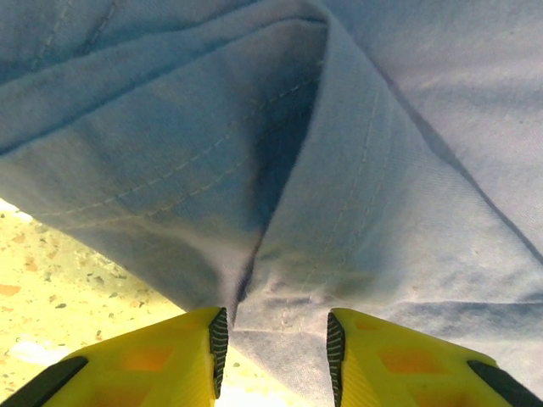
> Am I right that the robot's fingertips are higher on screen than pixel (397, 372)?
Yes.
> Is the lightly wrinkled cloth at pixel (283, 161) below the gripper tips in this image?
No.
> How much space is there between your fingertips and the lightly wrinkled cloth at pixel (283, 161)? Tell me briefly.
Looks like 46mm.
